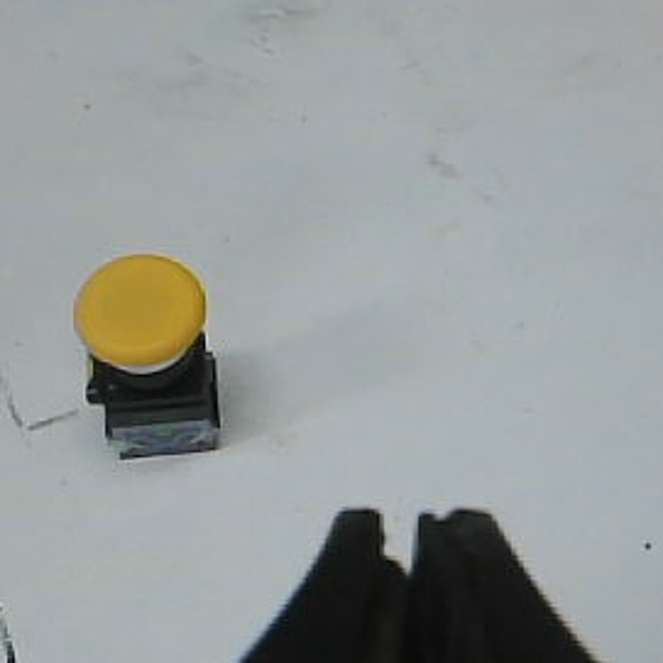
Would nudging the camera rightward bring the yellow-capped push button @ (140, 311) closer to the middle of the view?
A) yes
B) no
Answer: B
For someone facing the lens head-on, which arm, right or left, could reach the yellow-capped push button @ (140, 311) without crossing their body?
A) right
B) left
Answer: A
